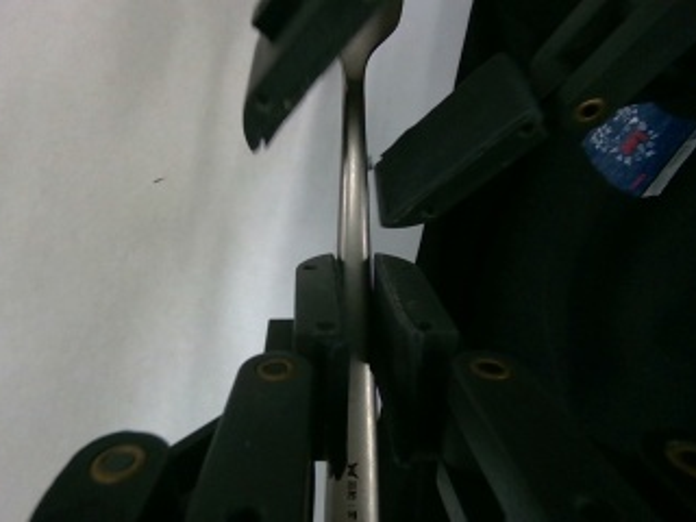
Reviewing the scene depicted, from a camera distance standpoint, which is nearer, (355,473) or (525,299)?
(355,473)

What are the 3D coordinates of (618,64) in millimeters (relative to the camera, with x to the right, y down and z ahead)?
(47, -34, 86)

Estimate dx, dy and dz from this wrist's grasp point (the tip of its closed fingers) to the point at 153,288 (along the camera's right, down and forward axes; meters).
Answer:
(-0.069, 0.002, 0.044)

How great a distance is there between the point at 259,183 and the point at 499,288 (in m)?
0.116

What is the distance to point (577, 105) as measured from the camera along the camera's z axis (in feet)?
0.306

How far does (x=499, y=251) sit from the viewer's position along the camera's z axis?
0.219m

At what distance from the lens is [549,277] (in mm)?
219

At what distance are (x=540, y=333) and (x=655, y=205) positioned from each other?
8.2 centimetres

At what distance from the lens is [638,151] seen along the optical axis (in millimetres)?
232

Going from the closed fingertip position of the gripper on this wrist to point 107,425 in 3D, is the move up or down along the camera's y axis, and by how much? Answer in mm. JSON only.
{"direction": "down", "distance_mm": 48}

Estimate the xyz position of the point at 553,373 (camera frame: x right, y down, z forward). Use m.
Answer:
(0.090, 0.049, 0.213)

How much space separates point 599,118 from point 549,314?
13.8 centimetres

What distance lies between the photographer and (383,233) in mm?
183

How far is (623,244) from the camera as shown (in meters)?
0.225

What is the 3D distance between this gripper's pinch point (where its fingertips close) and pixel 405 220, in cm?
2.1

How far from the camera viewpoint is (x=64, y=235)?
5.92 inches

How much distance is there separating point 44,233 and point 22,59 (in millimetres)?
58

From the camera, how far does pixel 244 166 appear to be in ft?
0.553

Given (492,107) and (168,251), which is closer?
(492,107)

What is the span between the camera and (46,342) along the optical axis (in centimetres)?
14.8

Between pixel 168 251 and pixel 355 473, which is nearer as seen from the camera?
pixel 355 473

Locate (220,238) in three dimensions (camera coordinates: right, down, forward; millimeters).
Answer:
(-45, -8, 165)

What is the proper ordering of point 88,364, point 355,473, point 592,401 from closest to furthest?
point 355,473, point 88,364, point 592,401

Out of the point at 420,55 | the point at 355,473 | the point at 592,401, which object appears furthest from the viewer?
the point at 592,401

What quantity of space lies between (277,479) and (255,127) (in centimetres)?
6.8

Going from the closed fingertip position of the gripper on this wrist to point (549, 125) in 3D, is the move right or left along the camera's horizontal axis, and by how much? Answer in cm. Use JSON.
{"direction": "right", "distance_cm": 3.9}

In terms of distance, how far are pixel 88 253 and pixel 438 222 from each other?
0.430ft
